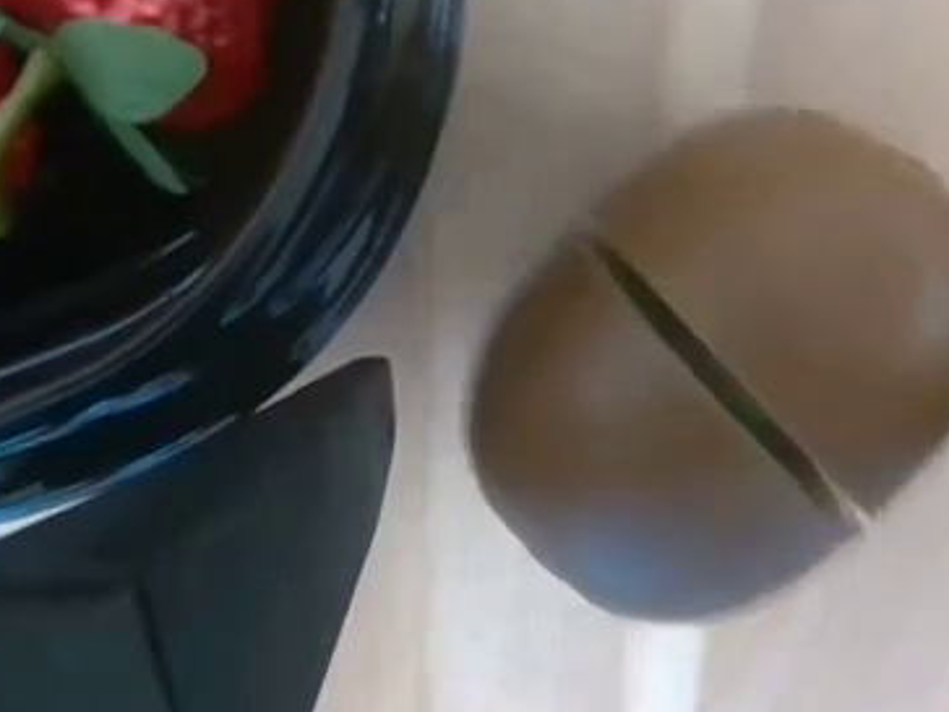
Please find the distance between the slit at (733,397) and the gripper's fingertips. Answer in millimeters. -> Estimated at 18mm.
